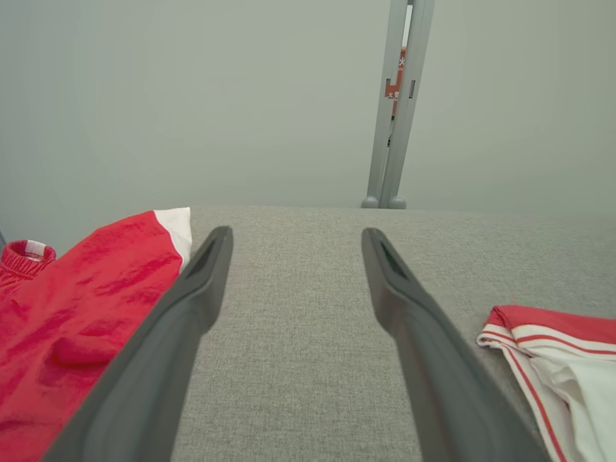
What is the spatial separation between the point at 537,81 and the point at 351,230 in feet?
1.879

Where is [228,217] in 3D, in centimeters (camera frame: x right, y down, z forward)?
(-10.3, -1.7, 40.0)

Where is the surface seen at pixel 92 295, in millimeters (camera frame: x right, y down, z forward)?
(-156, 47, 215)

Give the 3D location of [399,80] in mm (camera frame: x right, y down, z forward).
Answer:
(184, -305, 631)

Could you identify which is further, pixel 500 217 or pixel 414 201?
pixel 414 201

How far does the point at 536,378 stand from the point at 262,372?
0.605 feet

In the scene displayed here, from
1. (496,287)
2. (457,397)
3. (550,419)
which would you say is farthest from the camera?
(496,287)

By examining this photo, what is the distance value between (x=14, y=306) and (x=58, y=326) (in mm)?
69

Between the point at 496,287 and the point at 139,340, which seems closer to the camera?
the point at 139,340

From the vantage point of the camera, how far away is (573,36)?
0.592 m

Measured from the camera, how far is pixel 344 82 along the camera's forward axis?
0.625 m

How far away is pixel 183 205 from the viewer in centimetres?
75.5

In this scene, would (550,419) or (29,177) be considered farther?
(29,177)

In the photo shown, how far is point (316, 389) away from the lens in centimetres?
20.5

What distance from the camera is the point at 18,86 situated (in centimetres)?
59.4

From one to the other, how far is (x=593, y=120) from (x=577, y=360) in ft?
2.353

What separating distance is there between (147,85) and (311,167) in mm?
387

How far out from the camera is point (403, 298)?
0.079m

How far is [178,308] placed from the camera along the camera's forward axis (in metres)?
0.073

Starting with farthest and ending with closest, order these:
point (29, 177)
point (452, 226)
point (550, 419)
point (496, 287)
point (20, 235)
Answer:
point (20, 235) → point (29, 177) → point (452, 226) → point (496, 287) → point (550, 419)

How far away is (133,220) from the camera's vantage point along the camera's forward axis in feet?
0.896

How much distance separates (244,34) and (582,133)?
748 millimetres

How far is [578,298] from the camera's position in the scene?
0.281 metres
